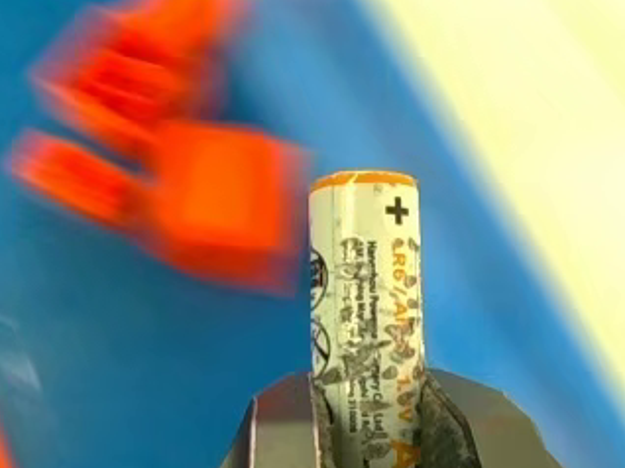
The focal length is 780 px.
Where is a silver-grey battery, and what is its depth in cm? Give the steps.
Position in the image: (366, 362)
Edges: (312, 370), (424, 366)
Size in the image = sqrt((424 - 312)**2 + (370 - 366)**2) = 112 px
Real size ~ 1.3 cm
Distance = focal length * real size / size in the image = 780 * 1.3 / 112 = 9.1 cm
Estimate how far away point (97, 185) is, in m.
0.201
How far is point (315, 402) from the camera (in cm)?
8.6
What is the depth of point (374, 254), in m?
0.094
